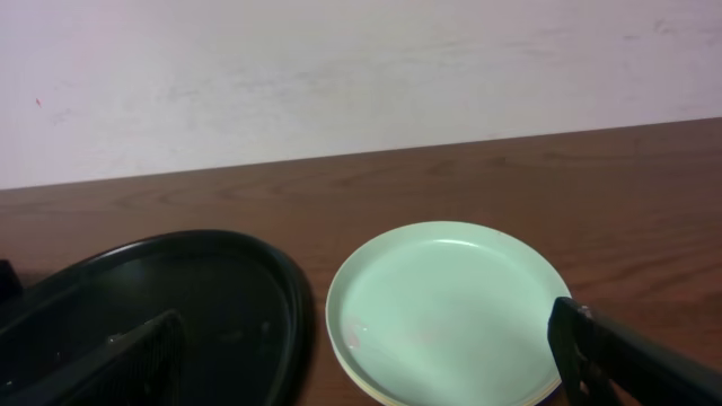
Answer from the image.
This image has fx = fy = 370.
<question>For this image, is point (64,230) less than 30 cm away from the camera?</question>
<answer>No</answer>
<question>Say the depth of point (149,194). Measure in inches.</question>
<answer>Approximately 24.5 in</answer>
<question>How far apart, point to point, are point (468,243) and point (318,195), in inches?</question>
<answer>Approximately 9.6 in</answer>
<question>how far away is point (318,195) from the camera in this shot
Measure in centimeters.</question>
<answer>Approximately 52.6 cm</answer>
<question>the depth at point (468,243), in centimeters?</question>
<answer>Approximately 35.1 cm</answer>
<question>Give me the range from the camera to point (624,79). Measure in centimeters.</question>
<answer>Approximately 52.9 cm</answer>
